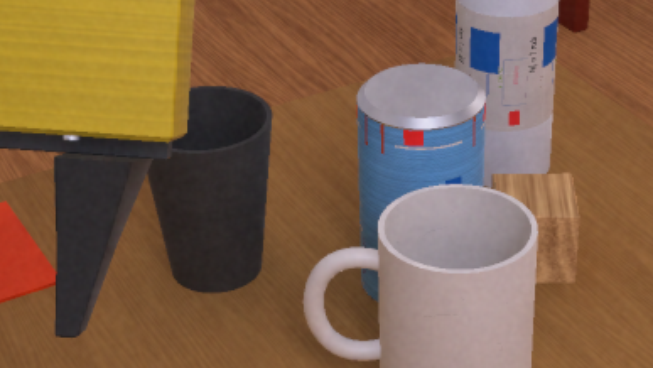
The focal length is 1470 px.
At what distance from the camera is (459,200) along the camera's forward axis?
725mm

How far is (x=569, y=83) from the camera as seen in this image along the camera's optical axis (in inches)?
39.63

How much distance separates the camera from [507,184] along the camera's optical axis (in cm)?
81.6

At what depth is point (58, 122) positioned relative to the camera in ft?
1.41

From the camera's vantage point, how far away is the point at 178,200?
778 millimetres

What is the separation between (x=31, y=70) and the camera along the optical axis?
1.405ft

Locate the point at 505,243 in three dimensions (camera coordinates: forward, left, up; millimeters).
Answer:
(725, -88, -30)

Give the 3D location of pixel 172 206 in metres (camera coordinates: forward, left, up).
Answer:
(0.783, 0.081, -0.012)

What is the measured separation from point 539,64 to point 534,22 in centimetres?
2.9

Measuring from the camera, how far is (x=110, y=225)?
1.420 ft

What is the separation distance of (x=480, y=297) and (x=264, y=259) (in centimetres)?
20.2

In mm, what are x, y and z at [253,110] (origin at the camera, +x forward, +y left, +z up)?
(806, 40, 40)

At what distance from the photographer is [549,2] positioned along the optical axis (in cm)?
84.1

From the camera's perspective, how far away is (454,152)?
0.74m
